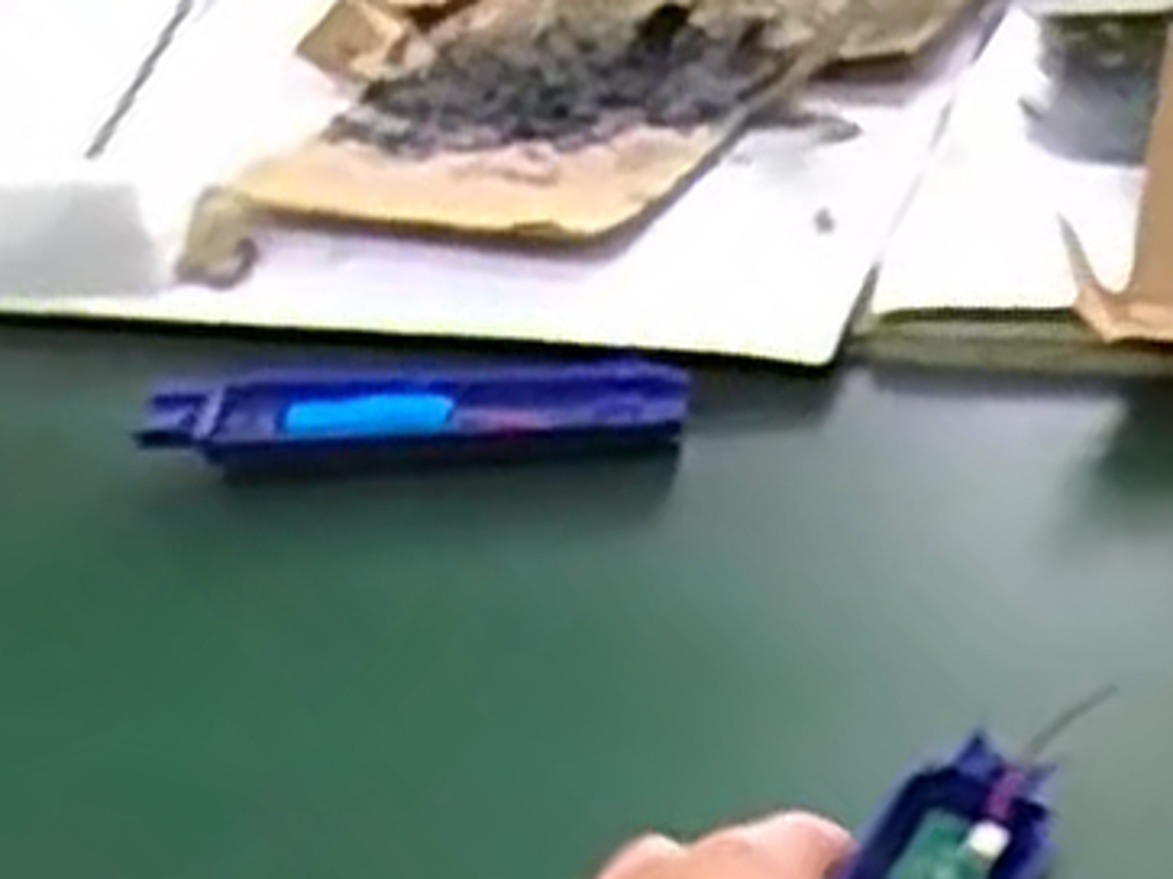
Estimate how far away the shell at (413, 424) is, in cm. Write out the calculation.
Endpoints: (134, 431), (690, 396)
Actual size ≈ 17.8 cm
Size in pixels = √((690 - 134)² + (431 - 396)²) = 557 px
Focal length ≈ 2470 px
Distance from the camera = focal length · actual size / size in pixels = 2470 · 17.8 / 557 = 78.9 cm
